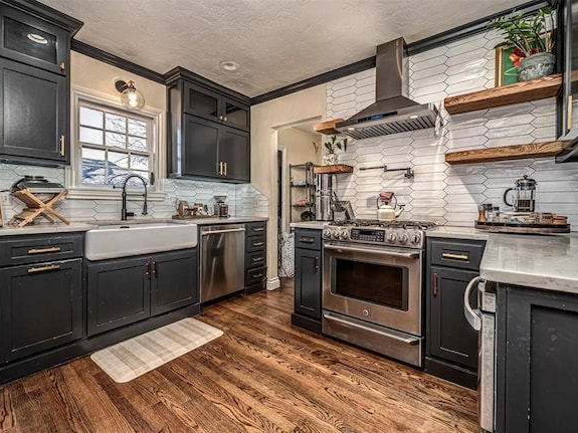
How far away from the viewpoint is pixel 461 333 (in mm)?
1800

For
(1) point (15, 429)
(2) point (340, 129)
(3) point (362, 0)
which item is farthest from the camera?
(2) point (340, 129)

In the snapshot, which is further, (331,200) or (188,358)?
(331,200)

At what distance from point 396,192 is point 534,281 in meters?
2.11

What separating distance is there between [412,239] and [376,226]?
32 cm

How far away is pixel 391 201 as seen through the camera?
278 centimetres

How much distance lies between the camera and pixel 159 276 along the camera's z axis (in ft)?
8.85

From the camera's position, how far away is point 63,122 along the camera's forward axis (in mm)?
2416

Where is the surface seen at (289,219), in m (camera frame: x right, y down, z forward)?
(0.01, 0.05, 5.22)

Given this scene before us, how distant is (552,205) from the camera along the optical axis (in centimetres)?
201

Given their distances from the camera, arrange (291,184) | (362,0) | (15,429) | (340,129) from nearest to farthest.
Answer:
(15,429)
(362,0)
(340,129)
(291,184)

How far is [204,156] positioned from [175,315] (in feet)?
6.12

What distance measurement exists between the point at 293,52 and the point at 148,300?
2752mm

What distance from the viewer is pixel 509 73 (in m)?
2.02

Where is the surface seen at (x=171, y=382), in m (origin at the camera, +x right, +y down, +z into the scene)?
(-0.75, 1.07, 1.87)

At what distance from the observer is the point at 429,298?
1938mm

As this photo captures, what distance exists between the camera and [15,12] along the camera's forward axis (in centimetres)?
218

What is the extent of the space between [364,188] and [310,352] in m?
1.69

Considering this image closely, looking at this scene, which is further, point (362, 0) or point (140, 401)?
point (362, 0)

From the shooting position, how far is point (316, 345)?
2.36 meters

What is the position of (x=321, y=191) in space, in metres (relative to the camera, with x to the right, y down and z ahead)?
(0.36, -0.28, 3.09)

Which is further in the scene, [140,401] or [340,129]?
[340,129]

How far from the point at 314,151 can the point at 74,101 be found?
4092 millimetres
